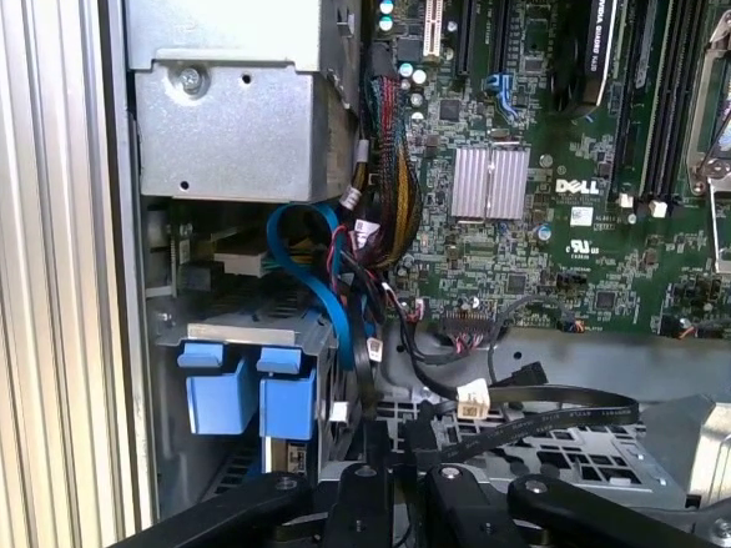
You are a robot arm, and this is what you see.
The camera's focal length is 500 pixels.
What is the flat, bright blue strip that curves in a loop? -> It is a flat blue cable.
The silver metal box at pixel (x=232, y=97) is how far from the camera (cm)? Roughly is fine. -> 17 cm
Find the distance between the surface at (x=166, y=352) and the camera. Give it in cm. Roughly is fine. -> 21 cm
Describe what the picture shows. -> A robot gripper reaches into an open desktop computer with a green motherboard, bundles of cables, a silver metal housing and two blue drive holders.
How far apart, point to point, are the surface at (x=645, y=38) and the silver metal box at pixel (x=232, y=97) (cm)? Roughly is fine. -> 23 cm
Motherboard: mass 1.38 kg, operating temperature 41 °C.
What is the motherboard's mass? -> 1.38 kg
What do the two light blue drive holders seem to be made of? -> Plastic
